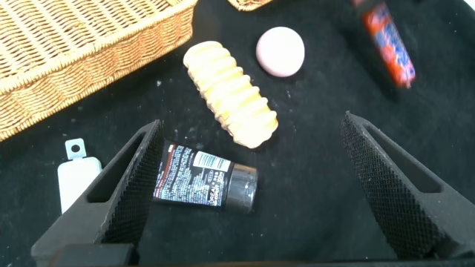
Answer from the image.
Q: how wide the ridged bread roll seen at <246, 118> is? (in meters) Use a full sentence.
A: For the ridged bread roll seen at <246, 118>, the width is 0.063 m.
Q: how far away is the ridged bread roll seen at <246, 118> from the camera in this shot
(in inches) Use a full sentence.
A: The ridged bread roll seen at <246, 118> lies at roughly 10.7 in from the camera.
